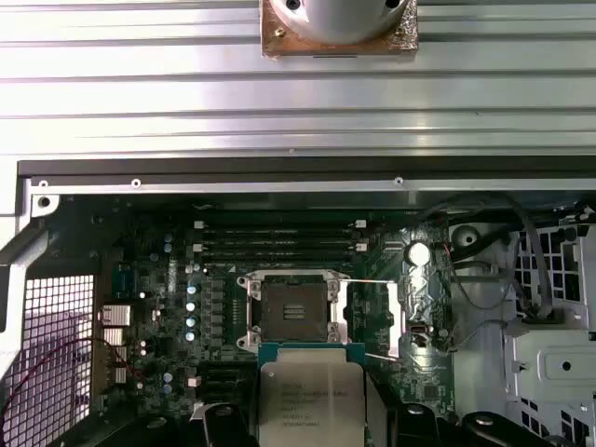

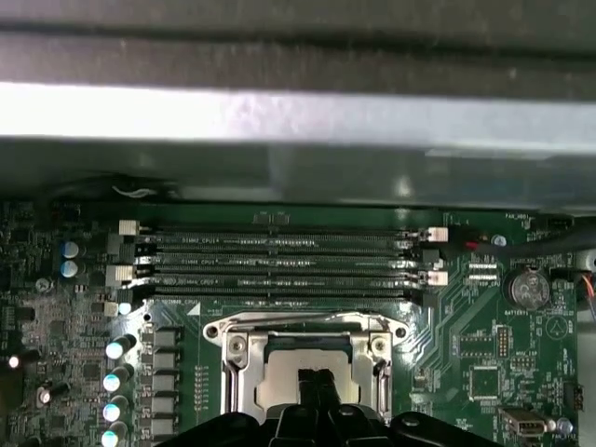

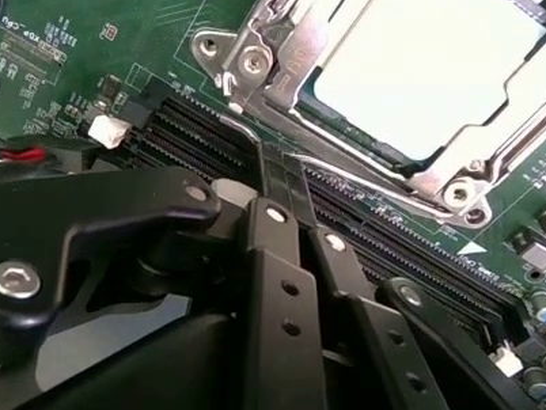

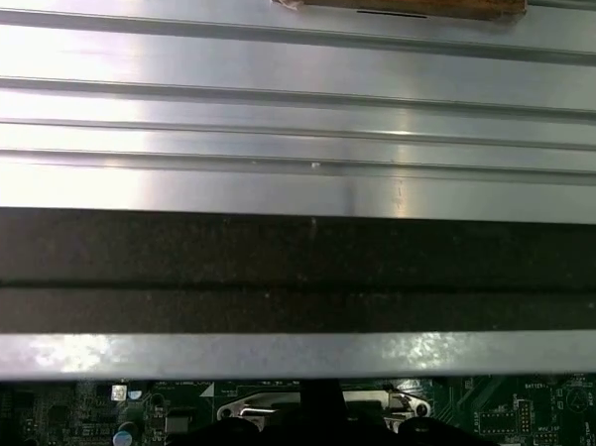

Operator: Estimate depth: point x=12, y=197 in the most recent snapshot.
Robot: It's 21.9 centimeters away.
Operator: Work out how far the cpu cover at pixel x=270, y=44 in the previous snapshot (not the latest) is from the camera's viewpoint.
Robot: Estimated at 13.9 centimeters.
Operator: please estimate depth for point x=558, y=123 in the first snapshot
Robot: Depth: 36.4 centimeters.
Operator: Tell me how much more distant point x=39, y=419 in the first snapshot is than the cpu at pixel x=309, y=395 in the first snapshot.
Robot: 9.6 centimeters.
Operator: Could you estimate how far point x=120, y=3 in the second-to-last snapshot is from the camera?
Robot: 14.0 centimeters.
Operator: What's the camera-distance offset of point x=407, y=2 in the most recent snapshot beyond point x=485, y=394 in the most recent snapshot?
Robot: 4.2 centimeters.
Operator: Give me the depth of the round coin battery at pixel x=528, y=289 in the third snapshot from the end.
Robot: It's about 18.5 centimeters away.
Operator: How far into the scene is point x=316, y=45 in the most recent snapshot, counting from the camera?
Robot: The depth is 23.9 centimeters.
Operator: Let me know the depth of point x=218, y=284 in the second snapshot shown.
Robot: 18.1 centimeters, roughly.
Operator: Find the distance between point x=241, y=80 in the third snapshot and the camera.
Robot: Around 14.5 centimeters.
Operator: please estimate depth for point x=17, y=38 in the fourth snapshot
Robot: 22.1 centimeters from the camera.
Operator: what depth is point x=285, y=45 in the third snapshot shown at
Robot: Roughly 13.6 centimeters from the viewpoint.
